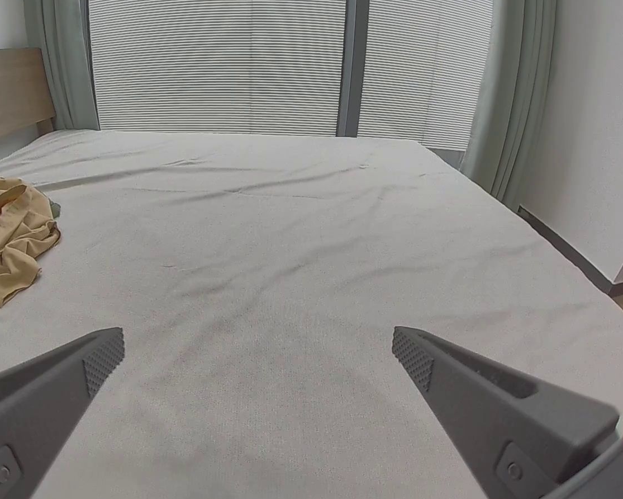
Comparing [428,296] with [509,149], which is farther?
[509,149]

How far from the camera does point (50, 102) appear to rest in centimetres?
100.0

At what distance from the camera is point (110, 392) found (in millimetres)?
290

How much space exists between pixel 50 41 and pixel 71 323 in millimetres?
1494

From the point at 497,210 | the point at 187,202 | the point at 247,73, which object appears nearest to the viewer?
the point at 187,202

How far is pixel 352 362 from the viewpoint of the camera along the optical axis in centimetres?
38.6

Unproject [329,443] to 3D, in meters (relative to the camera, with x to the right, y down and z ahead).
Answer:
(0.027, 0.213, 0.301)

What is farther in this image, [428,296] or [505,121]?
[505,121]

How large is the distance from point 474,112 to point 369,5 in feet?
2.562

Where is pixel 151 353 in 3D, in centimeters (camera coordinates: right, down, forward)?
(-20.5, 14.7, 34.8)

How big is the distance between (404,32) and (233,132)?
1.040m

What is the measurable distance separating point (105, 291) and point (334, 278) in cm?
39.5

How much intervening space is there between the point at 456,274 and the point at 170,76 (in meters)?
1.514

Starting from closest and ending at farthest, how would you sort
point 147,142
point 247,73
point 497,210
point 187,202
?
point 187,202 → point 497,210 → point 147,142 → point 247,73

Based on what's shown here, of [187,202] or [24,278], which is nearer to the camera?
[24,278]

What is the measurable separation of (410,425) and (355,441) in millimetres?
69

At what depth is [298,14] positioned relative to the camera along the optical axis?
1.134 meters

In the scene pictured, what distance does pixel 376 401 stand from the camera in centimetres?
34.5

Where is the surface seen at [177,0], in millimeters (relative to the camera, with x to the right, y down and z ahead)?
(-627, -1207, 983)

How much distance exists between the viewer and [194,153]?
3.184 ft

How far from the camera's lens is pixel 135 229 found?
55.3 centimetres

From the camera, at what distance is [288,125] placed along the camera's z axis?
1.463 meters

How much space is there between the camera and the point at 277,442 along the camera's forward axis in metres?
0.294
